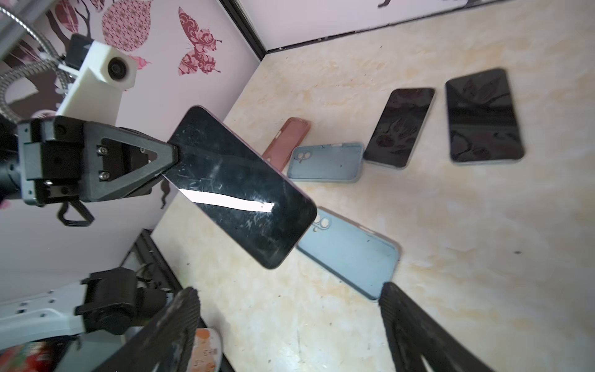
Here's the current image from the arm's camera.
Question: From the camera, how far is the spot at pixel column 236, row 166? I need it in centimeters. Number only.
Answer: 18.3

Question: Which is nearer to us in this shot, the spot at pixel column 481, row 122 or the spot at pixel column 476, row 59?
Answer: spot at pixel column 481, row 122

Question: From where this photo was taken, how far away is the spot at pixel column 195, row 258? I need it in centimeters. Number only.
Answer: 47.7

